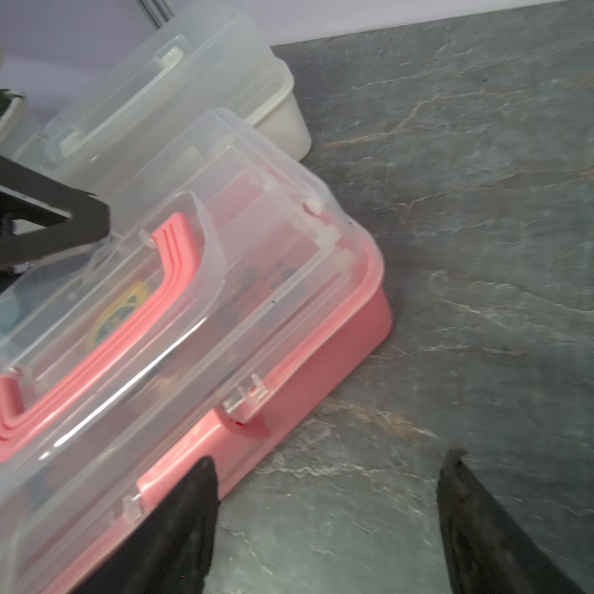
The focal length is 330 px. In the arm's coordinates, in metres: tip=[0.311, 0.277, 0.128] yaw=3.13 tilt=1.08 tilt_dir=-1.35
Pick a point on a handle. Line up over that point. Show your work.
Handle: pixel (14, 423)
Where the gripper would land: (406, 500)
Error right in the image ≈ -0.149 m
Error up in the image ≈ 0.024 m
Image right, in the arm's axes = (cos(yaw), sin(yaw)) = (cos(3.13), sin(3.13)) = (-1.000, 0.012)
Image up, in the arm's axes = (-sin(yaw), cos(yaw)) = (-0.012, -1.000)
Move = error right × image right + error up × image up = -0.149 × (-1.000, 0.012) + 0.024 × (-0.012, -1.000) = (0.149, -0.026) m
Goal = tip + move = (0.311, 0.277) + (0.149, -0.026) = (0.460, 0.251) m
Distance to move = √(0.149² + (-0.026)²) = 0.151 m
Lined up before the move (within 0.02 m)? 0.151 ≥ 0.02, so no
